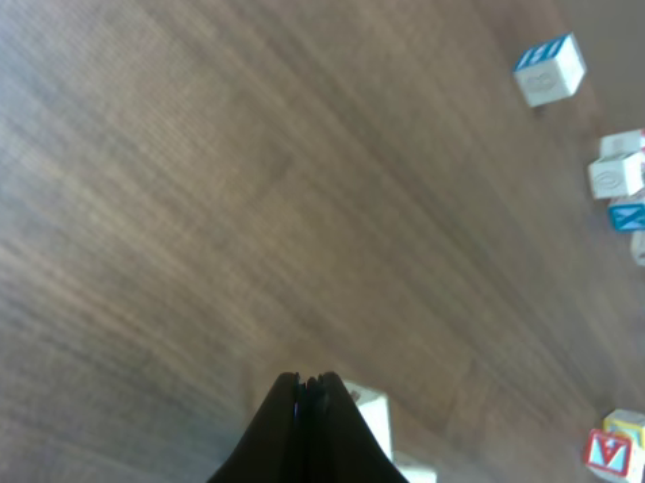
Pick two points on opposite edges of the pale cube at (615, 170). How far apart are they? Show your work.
True size ~ 3.3 cm
Edges: (614, 156), (618, 197)
Apparent size = sqrt((618 - 614)**2 + (197 - 156)**2) = 41 px
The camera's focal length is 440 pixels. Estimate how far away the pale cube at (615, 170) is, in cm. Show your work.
Distance from the camera = focal length * true size / apparent size = 440 * 3.3 / 41 = 35.4 cm
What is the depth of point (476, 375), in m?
0.260
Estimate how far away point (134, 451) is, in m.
0.143
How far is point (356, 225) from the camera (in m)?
0.206
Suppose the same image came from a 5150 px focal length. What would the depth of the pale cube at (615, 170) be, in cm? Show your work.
Distance from the camera = focal length * true size / apparent size = 5150 * 3.3 / 41 = 414.5 cm
